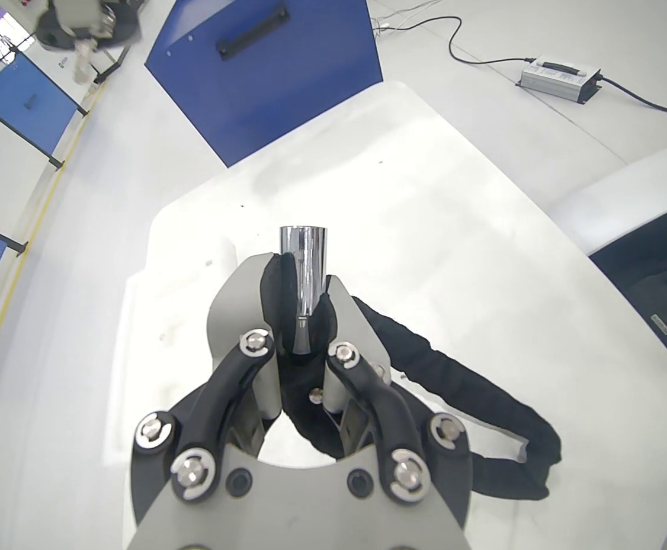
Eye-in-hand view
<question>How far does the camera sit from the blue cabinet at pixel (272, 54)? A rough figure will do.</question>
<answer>20 inches.</answer>
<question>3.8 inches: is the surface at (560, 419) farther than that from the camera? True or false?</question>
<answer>True.</answer>
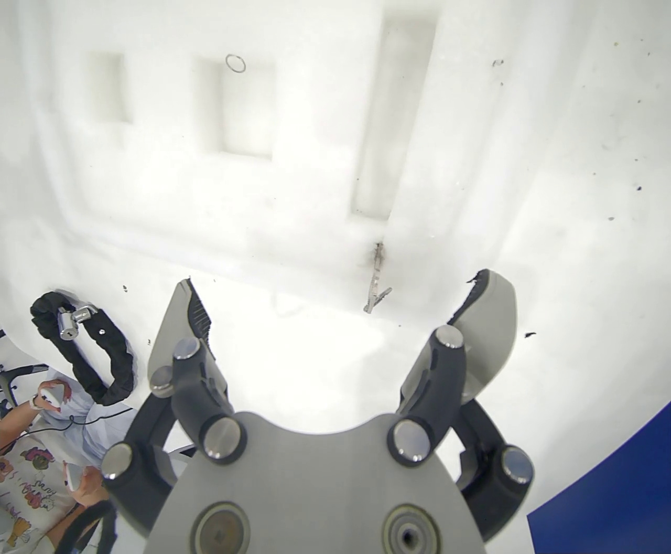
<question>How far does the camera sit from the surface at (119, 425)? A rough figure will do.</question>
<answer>27 inches.</answer>
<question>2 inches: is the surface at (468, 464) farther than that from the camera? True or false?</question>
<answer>True.</answer>
